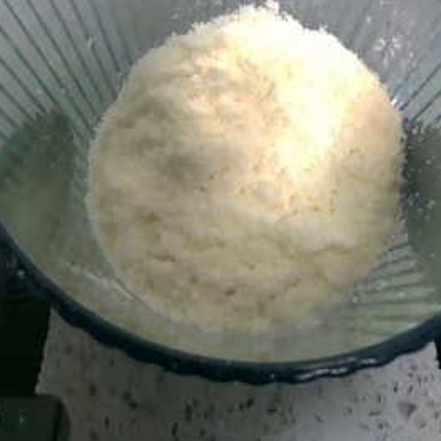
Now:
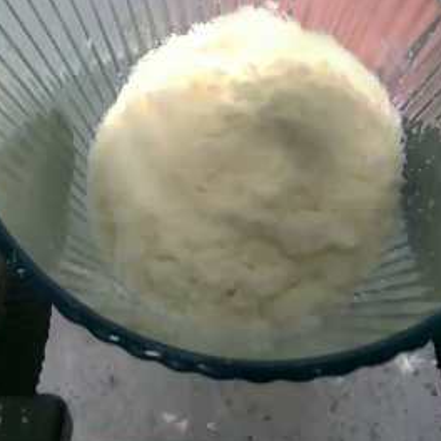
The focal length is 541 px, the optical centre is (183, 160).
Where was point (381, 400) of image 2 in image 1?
out of view
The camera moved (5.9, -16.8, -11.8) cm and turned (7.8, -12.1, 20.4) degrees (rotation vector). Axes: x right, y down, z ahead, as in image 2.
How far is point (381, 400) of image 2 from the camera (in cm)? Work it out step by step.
Same point in image 1: out of view, so can't triangulate
Estimated depth ~ 26.8 cm
